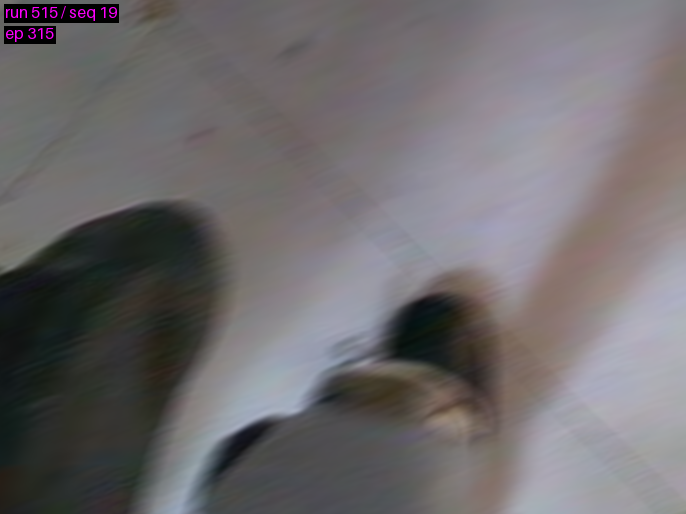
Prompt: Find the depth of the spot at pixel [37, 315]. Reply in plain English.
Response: Somewhere near 7.4 cm.

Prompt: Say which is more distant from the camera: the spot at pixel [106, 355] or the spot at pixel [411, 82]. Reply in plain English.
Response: My answer is the spot at pixel [411, 82].

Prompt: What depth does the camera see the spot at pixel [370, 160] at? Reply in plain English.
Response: I'd say 63.1 cm.

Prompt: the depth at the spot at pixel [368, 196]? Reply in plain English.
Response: 63.3 cm or so.

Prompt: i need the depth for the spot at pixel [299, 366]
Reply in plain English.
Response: Around 65.1 cm.

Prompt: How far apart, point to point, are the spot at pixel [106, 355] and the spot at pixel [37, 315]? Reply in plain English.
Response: 0.7 cm or so.

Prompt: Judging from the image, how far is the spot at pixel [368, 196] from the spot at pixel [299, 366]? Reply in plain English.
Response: Approximately 13.3 cm.

